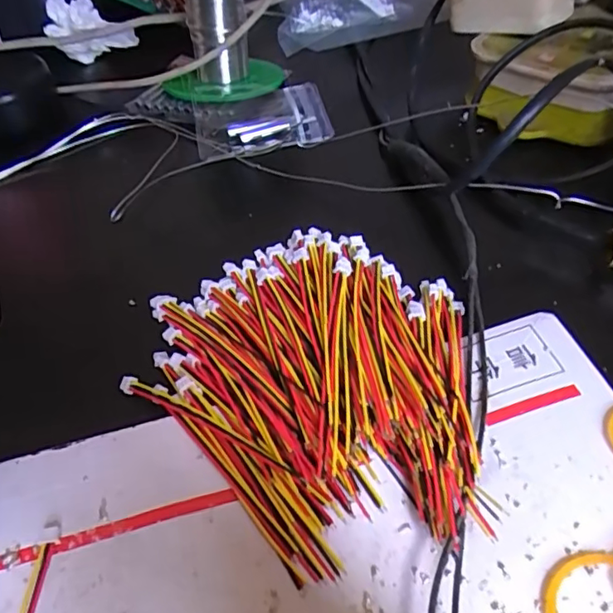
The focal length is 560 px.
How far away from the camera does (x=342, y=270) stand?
0.191m

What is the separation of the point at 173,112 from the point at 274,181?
0.222 feet

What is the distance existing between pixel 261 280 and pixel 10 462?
0.320ft

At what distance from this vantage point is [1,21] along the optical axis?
34.2 centimetres

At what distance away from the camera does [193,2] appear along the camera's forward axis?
0.263m

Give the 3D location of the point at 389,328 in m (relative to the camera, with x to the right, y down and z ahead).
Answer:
(0.027, 0.007, 0.182)

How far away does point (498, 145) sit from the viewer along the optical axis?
19.7 cm

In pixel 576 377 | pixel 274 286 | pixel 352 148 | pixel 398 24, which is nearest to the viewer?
pixel 576 377

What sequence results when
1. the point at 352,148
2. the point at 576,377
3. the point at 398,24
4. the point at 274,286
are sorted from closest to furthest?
the point at 576,377 → the point at 274,286 → the point at 352,148 → the point at 398,24

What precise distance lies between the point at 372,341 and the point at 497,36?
17.7cm

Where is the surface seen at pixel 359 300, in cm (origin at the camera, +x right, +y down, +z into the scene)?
(1.8, -0.2, 18.6)

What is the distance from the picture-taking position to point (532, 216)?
22.0cm

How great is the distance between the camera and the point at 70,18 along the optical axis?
32.5 cm

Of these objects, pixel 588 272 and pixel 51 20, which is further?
pixel 51 20

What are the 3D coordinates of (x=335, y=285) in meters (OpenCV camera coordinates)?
(0.010, -0.007, 0.188)

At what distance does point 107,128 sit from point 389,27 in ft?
0.562

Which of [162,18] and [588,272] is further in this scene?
[162,18]

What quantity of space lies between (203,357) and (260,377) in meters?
0.021

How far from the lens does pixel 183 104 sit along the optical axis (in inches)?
11.65

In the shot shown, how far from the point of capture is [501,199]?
22.1 cm

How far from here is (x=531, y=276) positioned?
21.2 centimetres

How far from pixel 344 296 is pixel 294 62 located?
0.193 metres

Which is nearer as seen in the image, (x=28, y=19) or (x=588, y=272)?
(x=588, y=272)
